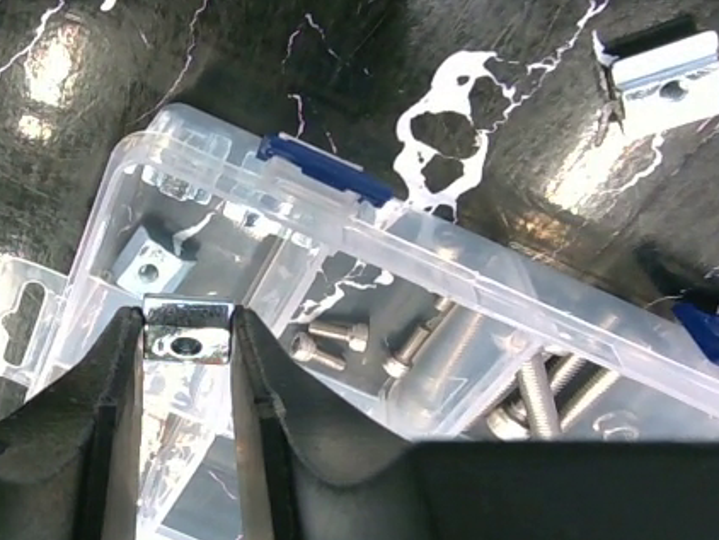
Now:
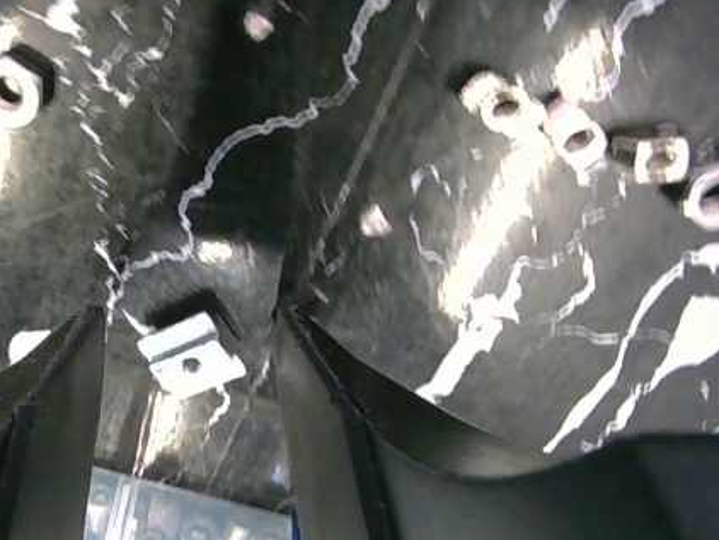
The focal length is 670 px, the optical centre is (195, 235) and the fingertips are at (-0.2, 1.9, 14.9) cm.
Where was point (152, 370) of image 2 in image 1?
[619, 99]
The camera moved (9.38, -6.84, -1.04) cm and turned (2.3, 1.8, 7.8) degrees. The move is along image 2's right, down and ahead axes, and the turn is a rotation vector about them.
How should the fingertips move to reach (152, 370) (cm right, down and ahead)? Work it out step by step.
Same point in image 1: (619, 99)
Lens distortion: small
Corrected for the turn = (619, 99) rotated by (-2.3, -1.8, -7.8) degrees = (567, 76)
Parallax in x = 567 − 152 = 415 px
Pixels from centre = 567 − 195 = 372 px
Depth = (focal length × move right − pixels from centre × move ahead) / parallax = (670 × 9.38 − 372 × (-1.04)) / 415 = (6284.6 − (-386.88)) / 415 = 6671.48 / 415 = 16.1 cm
Right of the camera = (x − centre x) × depth / focal length = (152 − 195) × 16.1 / 670 = -1.0 cm
Down from the camera = (y − centre y) × depth / focal length = (370 − 235) × 16.1 / 670 = 3.2 cm
From the fingertips = (right, down, depth) − fingertips = (-1.0, 3.2, 16.1) − (-0.2, 1.9, 14.9) = (-0.8, 1.3, 1.2) cm
Between the fingers? maybe
